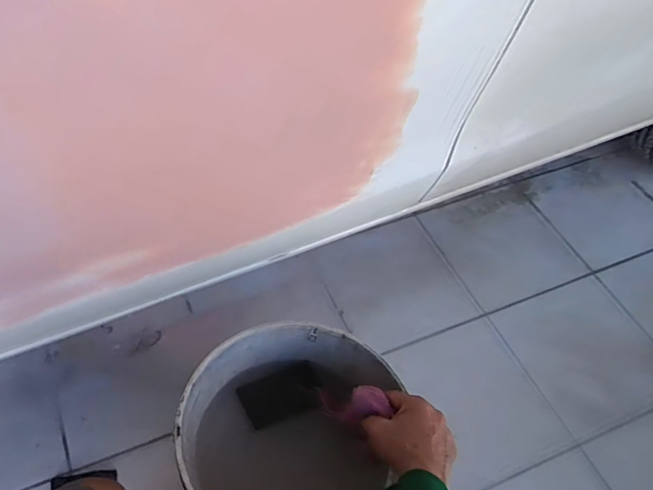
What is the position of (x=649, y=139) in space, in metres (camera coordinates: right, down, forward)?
(0.754, -0.241, 1.287)

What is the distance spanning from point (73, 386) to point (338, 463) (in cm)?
54.7

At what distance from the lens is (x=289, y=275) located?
1029 mm

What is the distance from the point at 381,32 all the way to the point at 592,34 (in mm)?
398

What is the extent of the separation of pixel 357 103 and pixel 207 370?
38.0 cm

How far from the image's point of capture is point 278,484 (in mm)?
752

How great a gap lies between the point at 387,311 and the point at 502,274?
330mm

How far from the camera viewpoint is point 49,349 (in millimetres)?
907

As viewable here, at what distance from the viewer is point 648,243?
1259 millimetres

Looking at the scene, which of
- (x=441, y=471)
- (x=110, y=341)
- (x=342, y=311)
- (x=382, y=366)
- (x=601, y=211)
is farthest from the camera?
(x=601, y=211)

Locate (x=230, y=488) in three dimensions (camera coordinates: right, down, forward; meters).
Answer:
(-0.165, 0.420, 0.790)

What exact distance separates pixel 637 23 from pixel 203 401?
2.534 feet

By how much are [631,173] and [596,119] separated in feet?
1.882

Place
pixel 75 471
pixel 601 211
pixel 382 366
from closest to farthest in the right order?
pixel 382 366 < pixel 75 471 < pixel 601 211

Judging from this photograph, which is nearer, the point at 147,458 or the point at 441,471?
the point at 441,471

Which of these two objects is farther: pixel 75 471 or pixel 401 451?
pixel 75 471

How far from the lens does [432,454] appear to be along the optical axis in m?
0.547

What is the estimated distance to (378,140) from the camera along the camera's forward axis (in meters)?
0.619

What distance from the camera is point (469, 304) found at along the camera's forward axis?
110.8 cm

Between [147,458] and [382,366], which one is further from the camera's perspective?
[147,458]

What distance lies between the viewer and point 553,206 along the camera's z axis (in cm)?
137.6

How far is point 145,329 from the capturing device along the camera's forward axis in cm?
97.0

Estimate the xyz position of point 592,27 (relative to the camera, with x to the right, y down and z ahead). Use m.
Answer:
(0.348, -0.285, 0.726)
